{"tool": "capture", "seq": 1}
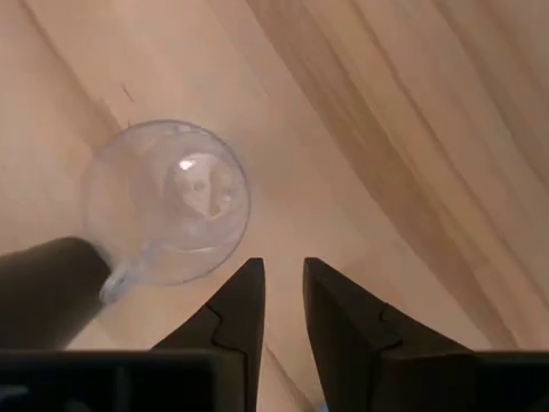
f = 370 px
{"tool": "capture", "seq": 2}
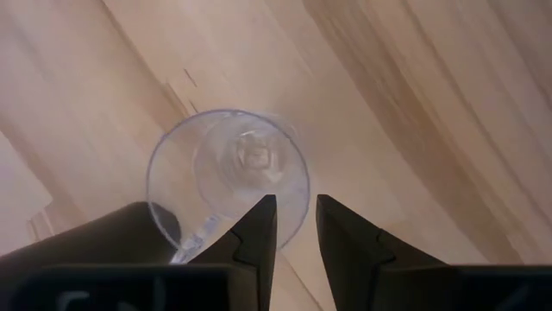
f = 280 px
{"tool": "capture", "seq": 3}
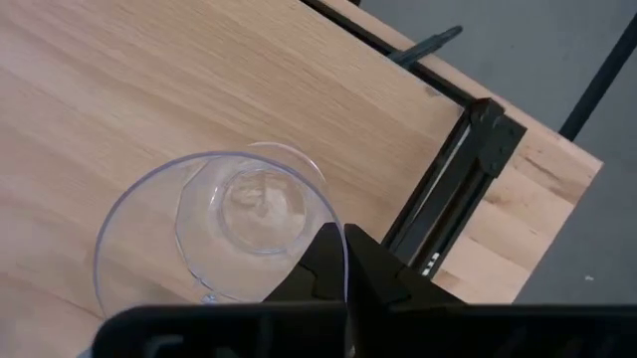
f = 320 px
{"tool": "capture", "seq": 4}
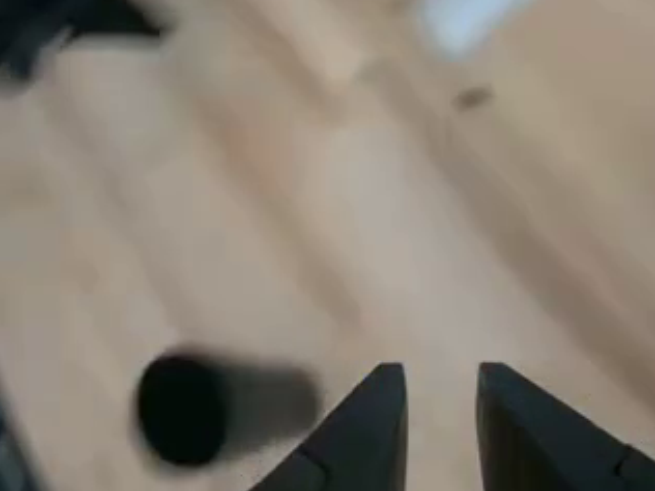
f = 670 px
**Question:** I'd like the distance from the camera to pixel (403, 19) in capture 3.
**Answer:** approx. 1185 mm

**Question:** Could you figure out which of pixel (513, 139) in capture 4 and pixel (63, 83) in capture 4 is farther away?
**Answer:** pixel (63, 83) in capture 4

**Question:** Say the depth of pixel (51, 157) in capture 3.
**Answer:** approx. 192 mm

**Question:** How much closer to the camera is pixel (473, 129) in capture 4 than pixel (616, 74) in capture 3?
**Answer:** 766 mm

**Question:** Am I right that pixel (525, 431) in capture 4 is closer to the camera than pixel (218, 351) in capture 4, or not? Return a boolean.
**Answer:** true

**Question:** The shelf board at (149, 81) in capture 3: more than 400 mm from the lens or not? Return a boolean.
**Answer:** false

